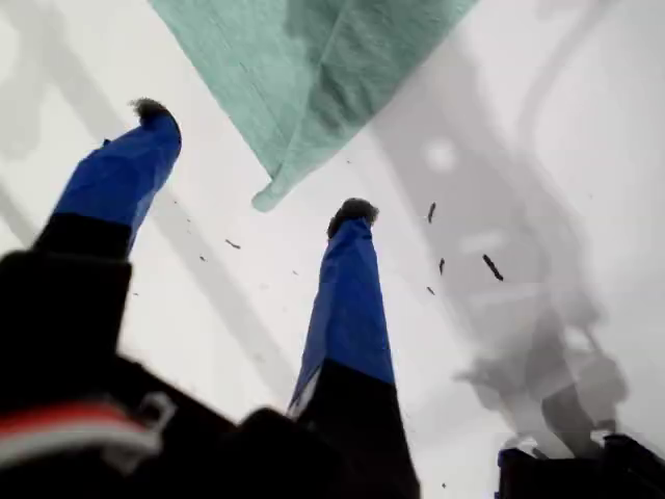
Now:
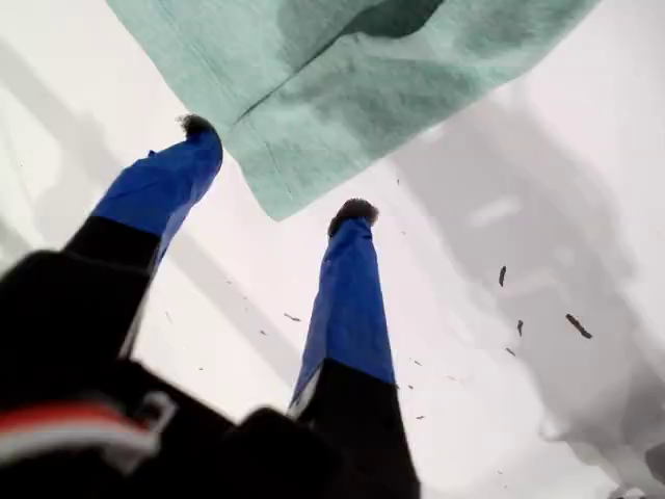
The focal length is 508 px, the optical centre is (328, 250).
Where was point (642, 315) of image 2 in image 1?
[551, 261]
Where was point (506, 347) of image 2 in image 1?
[427, 286]
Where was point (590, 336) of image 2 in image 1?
[502, 278]
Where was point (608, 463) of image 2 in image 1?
[507, 409]
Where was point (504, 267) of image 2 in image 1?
[434, 204]
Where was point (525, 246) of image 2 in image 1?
[456, 186]
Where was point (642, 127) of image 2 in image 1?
[570, 74]
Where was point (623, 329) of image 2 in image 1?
[534, 274]
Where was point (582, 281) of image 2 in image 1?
[502, 223]
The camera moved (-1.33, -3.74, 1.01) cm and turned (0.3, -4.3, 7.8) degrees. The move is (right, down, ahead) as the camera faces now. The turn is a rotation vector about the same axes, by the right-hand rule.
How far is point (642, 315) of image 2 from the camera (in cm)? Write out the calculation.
Same point in image 1: (551, 261)
Lens distortion: small
With the camera's turn undone = (551, 261) rotated by (-0.3, 4.3, -7.8) degrees = (598, 230)
Shift in y = 230 - 315 = -85 px
Pixels from centre = 230 - 250 = -20 px
Depth = (focal length × move down - pixels from centre × move ahead) / shift = (508 × (-3.74) - (-20) × 1.01) / (-85) = (-1899.92 - (-20.2)) / (-85) = -1879.72 / (-85) = 22.1 cm
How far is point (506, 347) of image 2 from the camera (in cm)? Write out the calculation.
Same point in image 1: (427, 286)
Lens distortion: small
With the camera's turn undone = (427, 286) rotated by (-0.3, 4.3, -7.8) degrees = (471, 273)
Shift in y = 273 - 347 = -74 px
Pixels from centre = 273 - 250 = 23 px
Depth = (focal length × move down - pixels from centre × move ahead) / shift = (508 × (-3.74) - 23 × 1.01) / (-74) = (-1899.92 - 23.23) / (-74) = -1923.15 / (-74) = 26.0 cm
